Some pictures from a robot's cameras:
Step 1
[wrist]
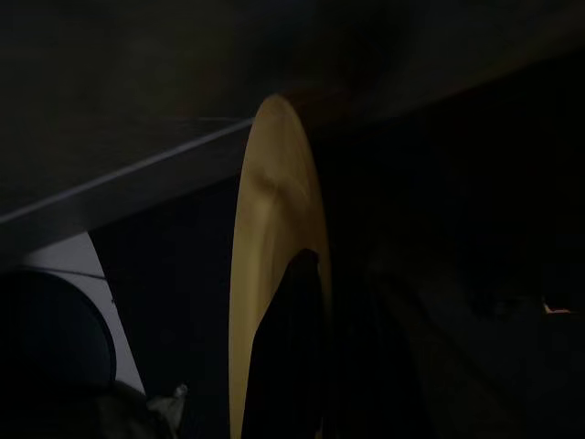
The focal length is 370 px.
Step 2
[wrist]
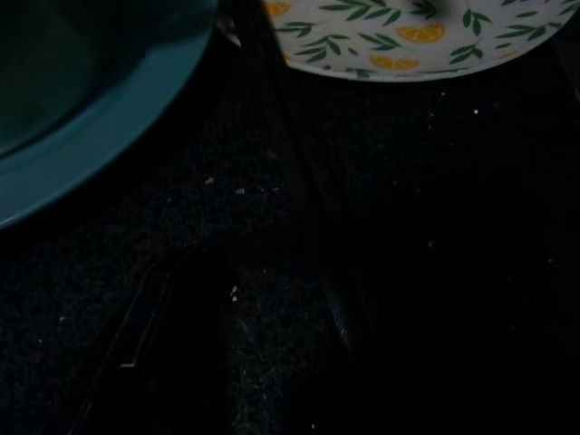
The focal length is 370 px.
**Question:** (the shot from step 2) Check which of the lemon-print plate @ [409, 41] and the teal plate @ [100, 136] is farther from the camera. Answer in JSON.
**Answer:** {"estimate": "lemon-print plate"}

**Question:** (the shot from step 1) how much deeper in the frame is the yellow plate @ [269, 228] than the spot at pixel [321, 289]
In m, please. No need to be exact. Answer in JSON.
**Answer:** {"estimate_m": 0.13}

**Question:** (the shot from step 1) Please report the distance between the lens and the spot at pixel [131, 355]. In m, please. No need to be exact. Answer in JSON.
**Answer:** {"estimate_m": 0.79}

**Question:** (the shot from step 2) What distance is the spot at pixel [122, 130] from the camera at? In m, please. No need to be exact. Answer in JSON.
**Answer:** {"estimate_m": 0.11}

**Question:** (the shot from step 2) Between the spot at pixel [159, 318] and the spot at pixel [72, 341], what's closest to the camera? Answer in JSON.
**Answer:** {"estimate": "spot at pixel [159, 318]"}

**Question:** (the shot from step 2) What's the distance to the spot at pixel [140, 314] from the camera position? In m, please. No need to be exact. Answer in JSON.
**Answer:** {"estimate_m": 0.07}

